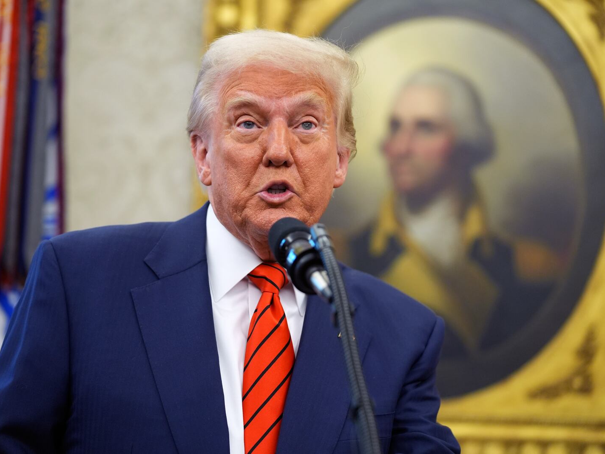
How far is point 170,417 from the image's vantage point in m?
1.52

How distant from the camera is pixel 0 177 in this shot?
286 centimetres

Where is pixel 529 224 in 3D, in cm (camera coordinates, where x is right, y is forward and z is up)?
(100, 299, 1)

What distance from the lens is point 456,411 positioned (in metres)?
2.97

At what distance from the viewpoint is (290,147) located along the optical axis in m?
1.70

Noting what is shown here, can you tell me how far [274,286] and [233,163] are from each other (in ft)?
1.10

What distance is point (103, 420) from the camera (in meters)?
1.53

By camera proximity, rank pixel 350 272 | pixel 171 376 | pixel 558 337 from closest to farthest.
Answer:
pixel 171 376 → pixel 350 272 → pixel 558 337

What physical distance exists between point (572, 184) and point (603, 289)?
475 mm

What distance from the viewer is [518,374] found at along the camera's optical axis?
117 inches

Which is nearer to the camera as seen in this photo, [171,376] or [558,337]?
[171,376]

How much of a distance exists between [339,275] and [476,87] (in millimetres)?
2263

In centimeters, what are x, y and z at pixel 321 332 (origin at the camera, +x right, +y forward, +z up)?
(5, 178, -28)

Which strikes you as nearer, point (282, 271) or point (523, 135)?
point (282, 271)

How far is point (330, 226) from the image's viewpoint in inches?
122

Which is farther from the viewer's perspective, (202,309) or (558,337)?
(558,337)

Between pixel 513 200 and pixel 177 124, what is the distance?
1.58 meters

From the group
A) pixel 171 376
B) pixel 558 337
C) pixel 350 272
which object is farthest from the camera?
pixel 558 337

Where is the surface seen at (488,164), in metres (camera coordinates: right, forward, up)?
(0.83, 3.02, 0.28)

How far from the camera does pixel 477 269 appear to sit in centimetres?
300

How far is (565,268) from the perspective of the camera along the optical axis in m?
2.97

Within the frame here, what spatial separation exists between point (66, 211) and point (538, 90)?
7.34ft

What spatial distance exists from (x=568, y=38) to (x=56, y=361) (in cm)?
254
